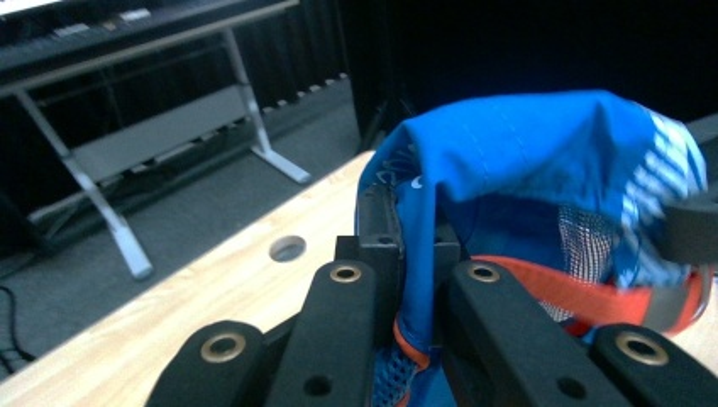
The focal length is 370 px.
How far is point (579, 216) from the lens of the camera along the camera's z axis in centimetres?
9.9

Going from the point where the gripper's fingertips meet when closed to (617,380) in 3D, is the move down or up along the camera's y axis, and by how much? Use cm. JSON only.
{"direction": "down", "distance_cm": 1.9}

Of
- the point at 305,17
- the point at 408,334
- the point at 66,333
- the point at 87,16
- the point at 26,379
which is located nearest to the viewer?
the point at 408,334

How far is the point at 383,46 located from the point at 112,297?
1.34m

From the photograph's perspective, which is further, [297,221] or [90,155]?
[90,155]

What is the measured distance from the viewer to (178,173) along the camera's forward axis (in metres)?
1.94

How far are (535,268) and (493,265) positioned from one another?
34 millimetres

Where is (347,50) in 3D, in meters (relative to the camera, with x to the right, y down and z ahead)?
(-0.043, -0.585, 1.394)

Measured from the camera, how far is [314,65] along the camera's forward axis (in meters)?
2.42

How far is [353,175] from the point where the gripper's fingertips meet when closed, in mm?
499

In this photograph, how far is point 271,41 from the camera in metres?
2.16

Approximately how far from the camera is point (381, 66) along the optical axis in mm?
1433

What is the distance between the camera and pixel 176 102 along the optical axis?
1810 mm

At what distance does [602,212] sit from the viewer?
96 millimetres

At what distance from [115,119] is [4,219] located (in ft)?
1.96

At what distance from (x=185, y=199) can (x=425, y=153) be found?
1857mm

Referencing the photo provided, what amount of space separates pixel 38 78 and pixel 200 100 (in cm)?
78.2

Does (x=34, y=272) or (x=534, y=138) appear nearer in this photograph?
(x=534, y=138)

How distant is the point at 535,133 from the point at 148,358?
0.44 meters

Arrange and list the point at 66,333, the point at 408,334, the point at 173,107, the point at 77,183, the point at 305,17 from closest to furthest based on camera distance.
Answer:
the point at 408,334 → the point at 66,333 → the point at 77,183 → the point at 173,107 → the point at 305,17

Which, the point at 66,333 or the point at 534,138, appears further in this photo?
the point at 66,333

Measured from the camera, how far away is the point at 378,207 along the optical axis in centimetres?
9.6

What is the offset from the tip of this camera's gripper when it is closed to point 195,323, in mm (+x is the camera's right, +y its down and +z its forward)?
(-197, 129, 305)

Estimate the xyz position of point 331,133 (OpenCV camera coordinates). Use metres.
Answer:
(-0.155, -0.390, 2.028)

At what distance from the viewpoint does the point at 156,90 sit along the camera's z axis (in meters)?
1.72

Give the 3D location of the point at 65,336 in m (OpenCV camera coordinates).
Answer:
(-0.961, 0.433, 1.192)

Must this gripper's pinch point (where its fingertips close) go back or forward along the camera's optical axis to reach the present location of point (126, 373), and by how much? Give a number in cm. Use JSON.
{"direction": "forward", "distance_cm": 26.7}
